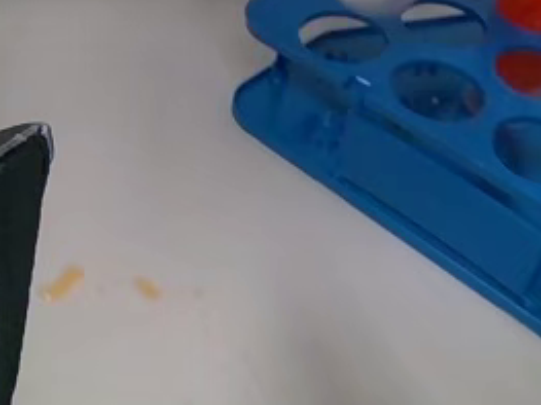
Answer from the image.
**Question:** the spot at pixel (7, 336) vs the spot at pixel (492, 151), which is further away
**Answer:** Between the spot at pixel (7, 336) and the spot at pixel (492, 151), the more distant from the lens is the spot at pixel (492, 151).

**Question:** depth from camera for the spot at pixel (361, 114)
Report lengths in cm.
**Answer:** The camera sees the spot at pixel (361, 114) at a depth of 23.6 centimetres.

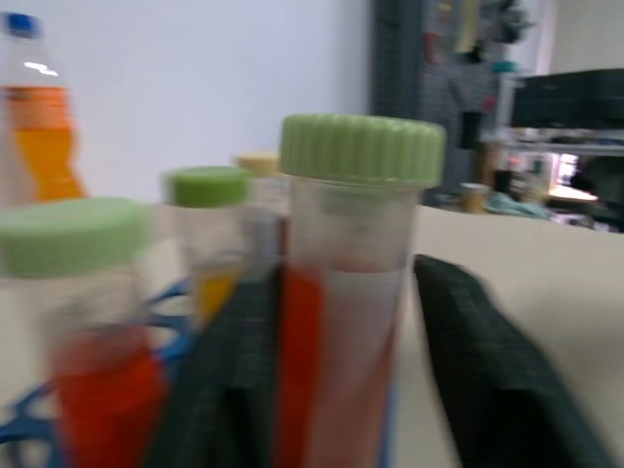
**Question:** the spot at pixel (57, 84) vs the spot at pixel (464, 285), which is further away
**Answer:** Between the spot at pixel (57, 84) and the spot at pixel (464, 285), the more distant from the lens is the spot at pixel (57, 84).

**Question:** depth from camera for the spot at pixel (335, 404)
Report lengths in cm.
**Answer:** The camera sees the spot at pixel (335, 404) at a depth of 9.4 centimetres.

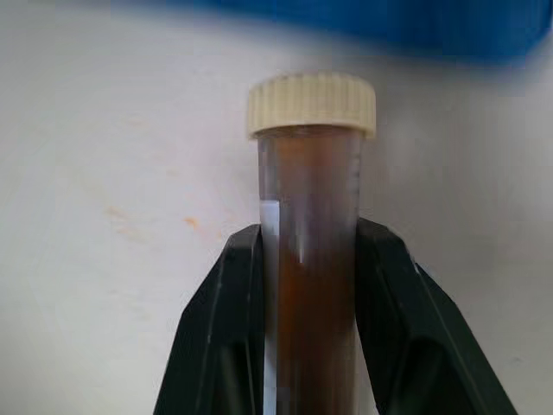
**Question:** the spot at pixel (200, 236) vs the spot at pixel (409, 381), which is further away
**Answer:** Between the spot at pixel (200, 236) and the spot at pixel (409, 381), the more distant from the lens is the spot at pixel (200, 236).

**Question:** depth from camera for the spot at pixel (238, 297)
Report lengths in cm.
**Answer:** The camera sees the spot at pixel (238, 297) at a depth of 6.5 centimetres.

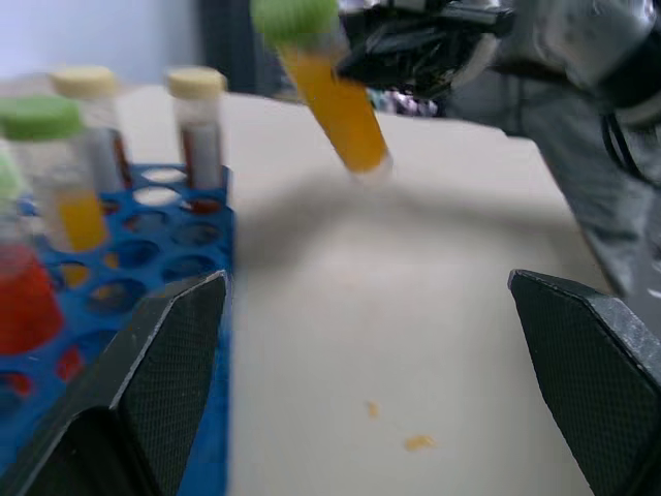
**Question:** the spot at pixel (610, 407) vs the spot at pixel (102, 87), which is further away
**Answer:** Between the spot at pixel (610, 407) and the spot at pixel (102, 87), the more distant from the lens is the spot at pixel (102, 87).

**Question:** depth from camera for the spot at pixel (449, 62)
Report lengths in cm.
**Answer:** The camera sees the spot at pixel (449, 62) at a depth of 21.1 centimetres.

